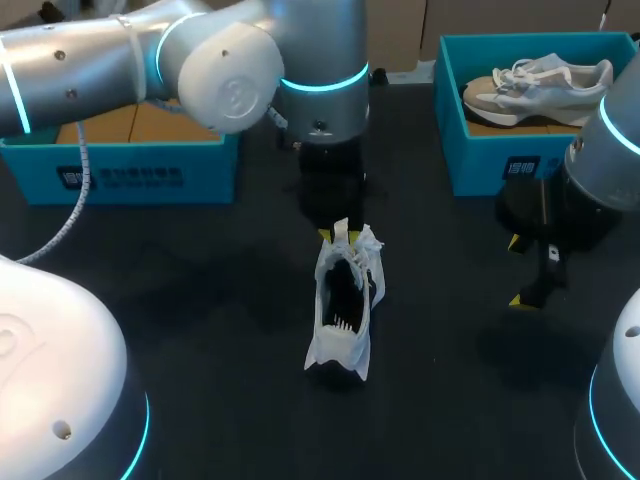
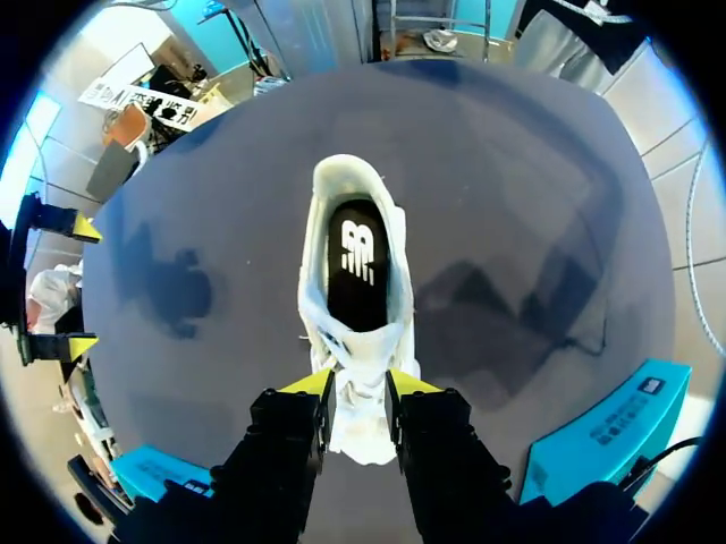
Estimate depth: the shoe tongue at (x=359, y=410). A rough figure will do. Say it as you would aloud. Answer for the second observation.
Eighteen centimetres.

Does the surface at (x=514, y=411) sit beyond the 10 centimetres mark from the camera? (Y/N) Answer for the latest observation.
Y.

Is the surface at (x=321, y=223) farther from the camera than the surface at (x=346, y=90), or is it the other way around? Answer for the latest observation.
The surface at (x=346, y=90).

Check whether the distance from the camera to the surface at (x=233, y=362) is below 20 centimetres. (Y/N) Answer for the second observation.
N.

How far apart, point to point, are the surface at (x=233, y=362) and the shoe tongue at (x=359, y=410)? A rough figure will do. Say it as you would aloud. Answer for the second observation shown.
Nineteen centimetres.

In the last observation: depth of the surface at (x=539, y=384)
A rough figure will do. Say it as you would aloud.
Twenty-two centimetres.

